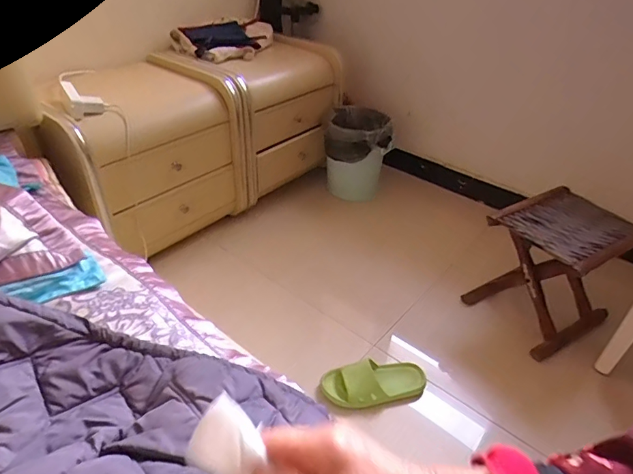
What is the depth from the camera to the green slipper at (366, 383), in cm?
100.3
